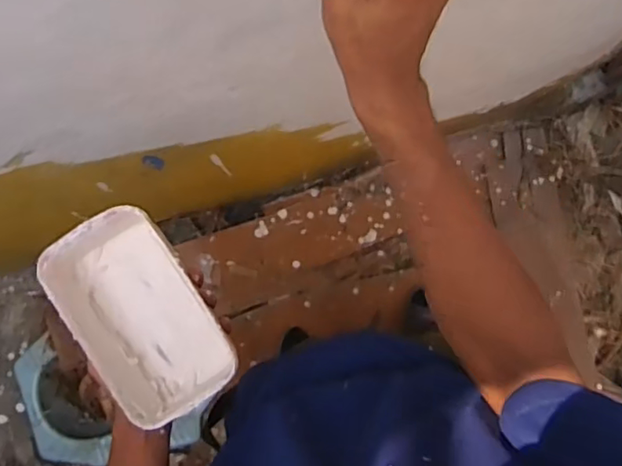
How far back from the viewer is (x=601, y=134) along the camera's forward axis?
1.652 metres

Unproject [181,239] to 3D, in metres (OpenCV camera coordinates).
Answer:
(-0.307, 0.017, 1.386)

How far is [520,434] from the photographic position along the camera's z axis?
1.166ft

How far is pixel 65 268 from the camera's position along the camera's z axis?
0.557 m

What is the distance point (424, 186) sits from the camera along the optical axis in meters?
0.381

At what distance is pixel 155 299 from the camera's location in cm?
58.2

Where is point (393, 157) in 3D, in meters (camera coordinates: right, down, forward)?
(0.054, -0.050, 0.384)

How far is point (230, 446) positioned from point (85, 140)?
421 mm

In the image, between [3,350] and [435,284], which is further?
[3,350]

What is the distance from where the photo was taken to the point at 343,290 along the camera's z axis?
4.972ft

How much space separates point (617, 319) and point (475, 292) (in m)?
1.324

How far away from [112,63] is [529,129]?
1.272m

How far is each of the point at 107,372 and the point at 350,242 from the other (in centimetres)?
105.2

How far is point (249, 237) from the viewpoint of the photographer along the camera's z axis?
1.451 m

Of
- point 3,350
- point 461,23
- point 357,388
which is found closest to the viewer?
point 357,388

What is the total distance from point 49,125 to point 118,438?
35.7 centimetres

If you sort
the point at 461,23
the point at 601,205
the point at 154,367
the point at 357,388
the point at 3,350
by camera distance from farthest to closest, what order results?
the point at 601,205 > the point at 3,350 > the point at 461,23 > the point at 154,367 > the point at 357,388

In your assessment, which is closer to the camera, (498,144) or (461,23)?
(461,23)

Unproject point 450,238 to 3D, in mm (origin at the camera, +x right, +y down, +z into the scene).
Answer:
(100, 4, 417)

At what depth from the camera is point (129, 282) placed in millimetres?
581

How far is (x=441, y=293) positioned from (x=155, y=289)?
0.296 meters

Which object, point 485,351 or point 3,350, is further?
point 3,350

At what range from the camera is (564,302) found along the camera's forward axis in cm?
148.8
